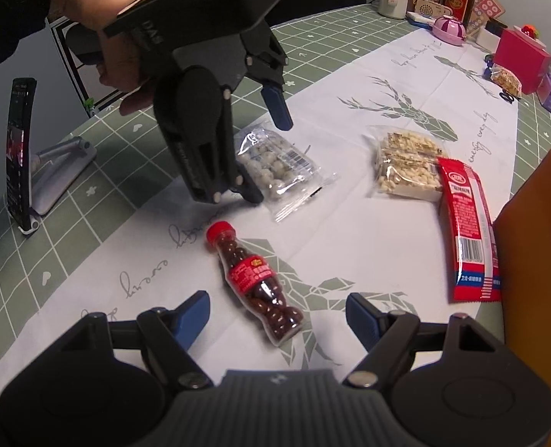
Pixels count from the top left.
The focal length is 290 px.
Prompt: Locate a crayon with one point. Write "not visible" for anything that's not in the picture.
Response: not visible

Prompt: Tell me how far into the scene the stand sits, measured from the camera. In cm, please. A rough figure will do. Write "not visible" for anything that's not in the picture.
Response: It's about 27 centimetres away.

